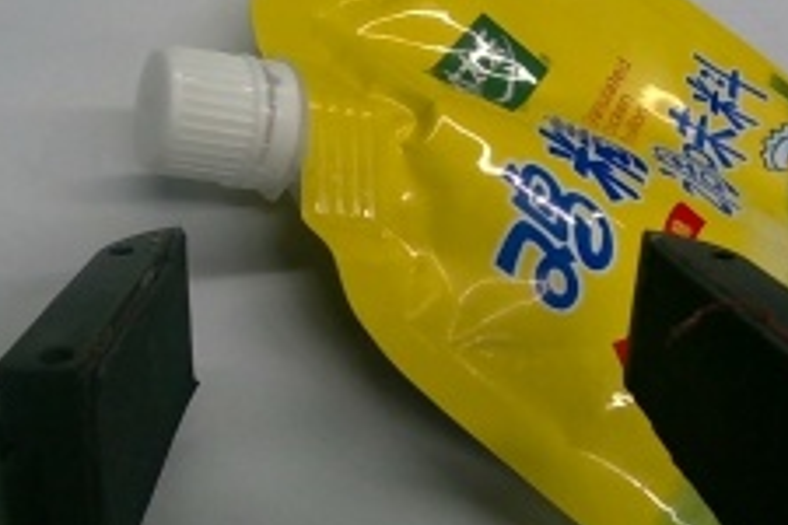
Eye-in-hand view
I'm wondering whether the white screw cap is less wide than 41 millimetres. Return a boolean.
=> true
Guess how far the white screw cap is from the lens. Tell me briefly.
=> The depth is 116 millimetres.
